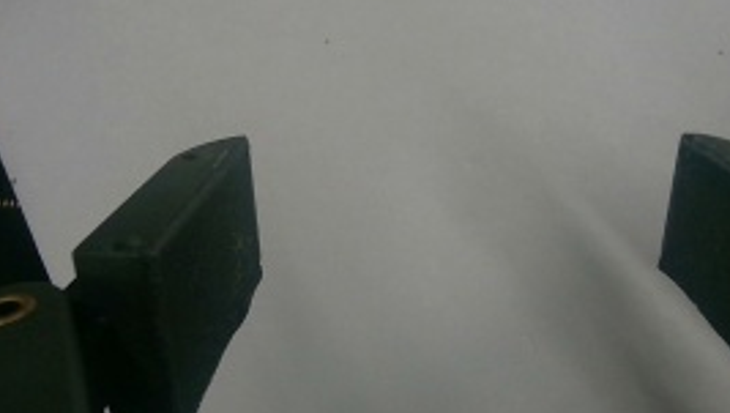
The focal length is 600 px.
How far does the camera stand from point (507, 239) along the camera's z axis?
0.478ft

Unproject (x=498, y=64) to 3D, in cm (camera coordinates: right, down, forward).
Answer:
(3.8, -4.0, 16.2)

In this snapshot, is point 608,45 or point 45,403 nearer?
point 45,403

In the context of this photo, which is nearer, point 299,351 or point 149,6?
point 299,351

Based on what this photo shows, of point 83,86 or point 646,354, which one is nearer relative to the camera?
point 646,354

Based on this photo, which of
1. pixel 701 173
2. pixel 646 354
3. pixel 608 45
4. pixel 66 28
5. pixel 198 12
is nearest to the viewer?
pixel 701 173

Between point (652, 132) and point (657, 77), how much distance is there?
1.6 cm

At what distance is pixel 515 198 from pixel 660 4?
2.62 inches

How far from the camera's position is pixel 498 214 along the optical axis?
0.148 meters

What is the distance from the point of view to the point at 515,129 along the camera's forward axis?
0.506ft

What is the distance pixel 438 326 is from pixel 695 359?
0.058 meters

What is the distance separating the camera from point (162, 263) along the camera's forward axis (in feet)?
0.235

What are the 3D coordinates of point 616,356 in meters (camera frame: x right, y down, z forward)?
(0.056, 0.033, 0.128)

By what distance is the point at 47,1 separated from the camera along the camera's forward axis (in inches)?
9.52

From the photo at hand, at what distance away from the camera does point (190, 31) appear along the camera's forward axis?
20.9 cm

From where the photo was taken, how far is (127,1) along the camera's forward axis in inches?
8.86

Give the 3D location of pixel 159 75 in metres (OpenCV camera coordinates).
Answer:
(-0.069, -0.045, 0.207)

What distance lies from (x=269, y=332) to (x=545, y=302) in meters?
0.072

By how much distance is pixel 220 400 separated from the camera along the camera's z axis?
0.524 ft

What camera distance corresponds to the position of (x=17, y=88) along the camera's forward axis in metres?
0.230

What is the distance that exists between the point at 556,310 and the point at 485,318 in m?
0.017

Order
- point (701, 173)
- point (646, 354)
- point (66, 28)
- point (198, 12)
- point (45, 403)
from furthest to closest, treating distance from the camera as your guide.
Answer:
point (66, 28)
point (198, 12)
point (646, 354)
point (701, 173)
point (45, 403)

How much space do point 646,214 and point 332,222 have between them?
8.1 centimetres
